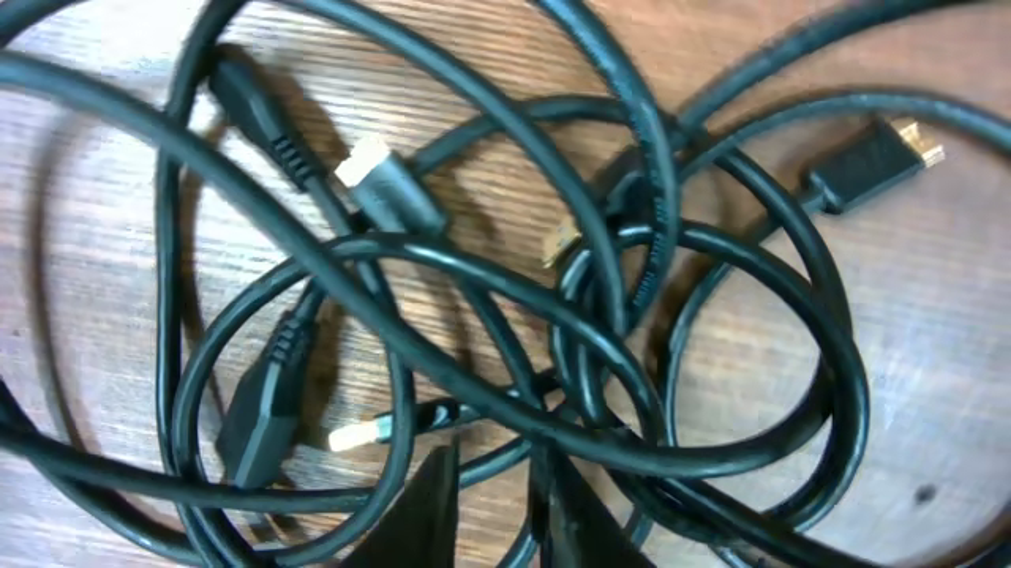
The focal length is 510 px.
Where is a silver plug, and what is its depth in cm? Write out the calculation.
Location: (367, 163)
Opposite edges: (339, 180), (381, 141)
Apparent span = sqrt((381 - 339)**2 + (180 - 141)**2) = 57 px
Real span ~ 1.3 cm
Distance from the camera = focal length * real span / apparent span = 510 * 1.3 / 57 = 11.6 cm
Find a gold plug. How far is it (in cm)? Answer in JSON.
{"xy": [918, 144], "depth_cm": 12.6}
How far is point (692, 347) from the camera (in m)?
0.134
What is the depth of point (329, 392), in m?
0.139
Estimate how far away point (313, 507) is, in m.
0.131
